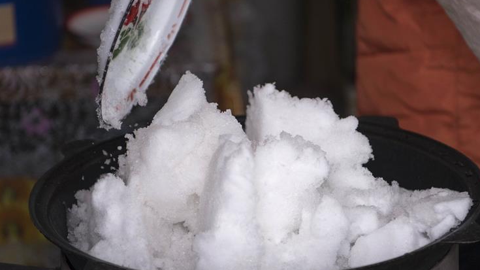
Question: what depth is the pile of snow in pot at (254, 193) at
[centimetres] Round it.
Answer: 130 cm.

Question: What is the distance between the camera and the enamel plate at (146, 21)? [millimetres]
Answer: 1468 mm.

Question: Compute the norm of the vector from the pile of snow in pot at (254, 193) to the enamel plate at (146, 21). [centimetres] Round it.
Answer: 31 cm.

